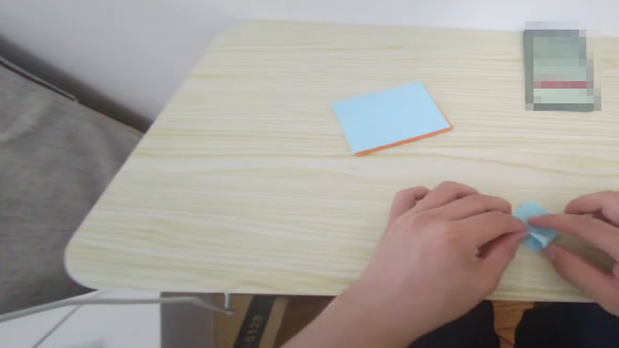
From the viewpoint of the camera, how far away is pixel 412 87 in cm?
34.7

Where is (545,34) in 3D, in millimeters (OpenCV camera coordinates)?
(251, -212, 296)

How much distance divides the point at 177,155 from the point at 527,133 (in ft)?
1.109

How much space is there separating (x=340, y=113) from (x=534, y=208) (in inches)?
9.00

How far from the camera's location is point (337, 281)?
0.960 ft

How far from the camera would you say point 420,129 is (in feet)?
1.052

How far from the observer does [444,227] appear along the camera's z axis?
0.693 ft

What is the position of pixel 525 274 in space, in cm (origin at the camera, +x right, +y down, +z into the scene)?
(16.0, 11.0, 23.8)

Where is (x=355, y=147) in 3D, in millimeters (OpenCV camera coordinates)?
(40, -33, 337)

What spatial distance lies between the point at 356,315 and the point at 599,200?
0.197 metres

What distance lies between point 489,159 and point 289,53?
0.964 ft

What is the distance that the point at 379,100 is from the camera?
0.352 metres

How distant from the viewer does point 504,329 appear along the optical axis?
1.413ft

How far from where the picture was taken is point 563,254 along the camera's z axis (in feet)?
0.701

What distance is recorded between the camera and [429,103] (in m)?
0.332

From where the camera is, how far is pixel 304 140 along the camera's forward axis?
363 mm
